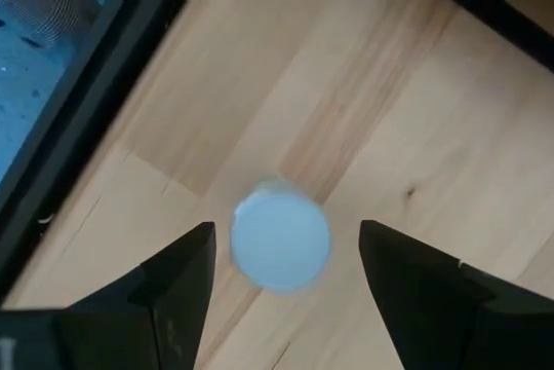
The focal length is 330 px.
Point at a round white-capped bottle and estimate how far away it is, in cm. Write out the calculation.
Pixel: (280, 235)
Edge pixels: (249, 278), (309, 198)
Apparent span = sqrt((309 - 249)^2 + (278 - 198)^2) = 100 px
Actual span ≈ 2.6 cm
Depth = focal length * actual span / apparent span = 330 * 2.6 / 100 = 8.6 cm
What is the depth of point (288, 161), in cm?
14.7
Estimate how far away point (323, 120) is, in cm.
14.5
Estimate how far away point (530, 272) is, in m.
0.151
